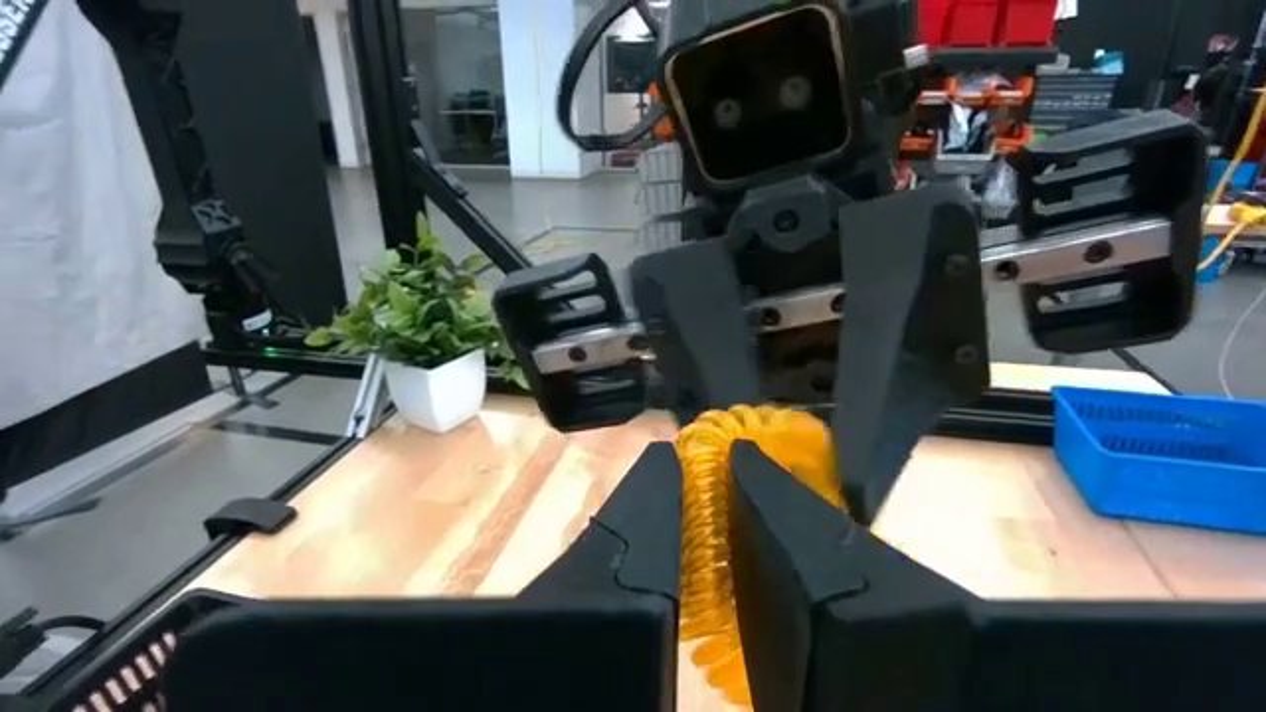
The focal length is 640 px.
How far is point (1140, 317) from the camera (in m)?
0.167
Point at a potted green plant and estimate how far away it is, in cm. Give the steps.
Position in the image: (420, 319)
Edge pixels: (362, 273), (487, 376)
Span in the image = sqrt((487 - 362)^2 + (376 - 273)^2) = 162 px
Actual span ≈ 13.9 cm
Distance = focal length * actual span / span in the image = 640 * 13.9 / 162 = 54.9 cm
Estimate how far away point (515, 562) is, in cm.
42.2
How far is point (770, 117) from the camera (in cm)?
17.8
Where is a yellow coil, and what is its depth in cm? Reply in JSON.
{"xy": [788, 434], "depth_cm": 11.8}
